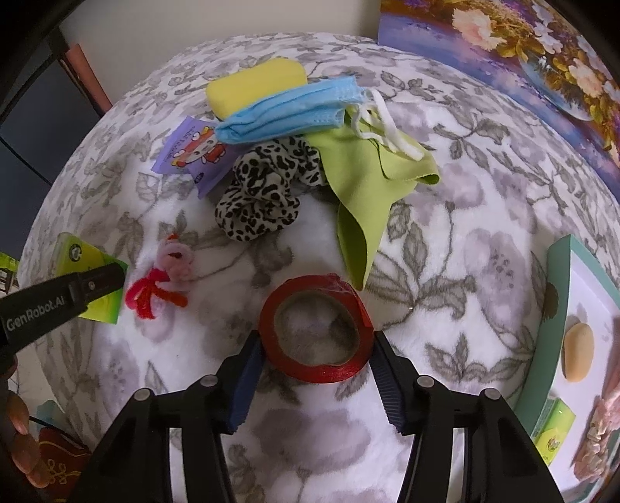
| the purple pack seen at <193, 153> depth (m) | 0.14 |
| true distance the purple pack seen at <193, 153> to the mask seen at <288, 112> (m) | 0.08 |
| farther from lens, the sponge seen at <254, 83> or the scrunchie seen at <264, 193> | sponge |
| closest between the mask seen at <288, 112> and the red tape roll seen at <316, 334> | mask |
